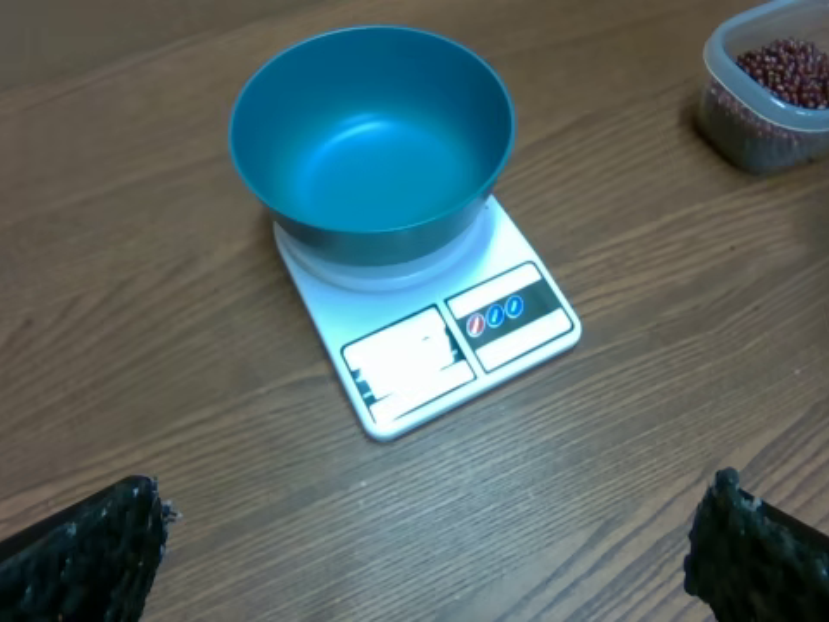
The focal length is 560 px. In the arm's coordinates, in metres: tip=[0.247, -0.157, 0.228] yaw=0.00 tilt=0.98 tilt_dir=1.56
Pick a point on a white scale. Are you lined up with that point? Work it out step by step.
White scale: at (461, 336)
Where the gripper would land if it went straight down: (426, 598)
Offset right in the picture ≈ 0.019 m
Offset up in the picture ≈ 0.147 m
Picture right, in the arm's axes = (cos(yaw), sin(yaw)) = (cos(0.00), sin(0.00)) = (1.000, 0.000)
Picture up, in the arm's axes = (-sin(yaw), cos(yaw)) = (0.000, 1.000)
Move = offset right * picture right + offset up * picture up = 0.019 * (1.000, 0.000) + 0.147 * (0.000, 1.000) = (0.019, 0.147) m
Goal = tip + move = (0.247, -0.157) + (0.019, 0.147) = (0.266, -0.010) m
Distance to move = sqrt(0.019^2 + 0.147^2) = 0.148 m
Lined up (within 0.02 m)? 0.148 >= 0.02, so no
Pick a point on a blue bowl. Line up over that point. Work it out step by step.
Blue bowl: at (372, 139)
Where the gripper would land if it went straight down: (426, 598)
Offset right in the picture ≈ -0.045 m
Offset up in the picture ≈ 0.290 m
Picture right, in the arm's axes = (cos(yaw), sin(yaw)) = (cos(0.00), sin(0.00)) = (1.000, 0.000)
Picture up, in the arm's axes = (-sin(yaw), cos(yaw)) = (0.000, 1.000)
Move = offset right * picture right + offset up * picture up = -0.045 * (1.000, 0.000) + 0.290 * (0.000, 1.000) = (-0.045, 0.290) m
Goal = tip + move = (0.247, -0.157) + (-0.045, 0.290) = (0.202, 0.133) m
Distance to move = sqrt((-0.045)^2 + 0.290^2) = 0.293 m
Already lined up (within 0.02 m)? 0.293 >= 0.02, so no
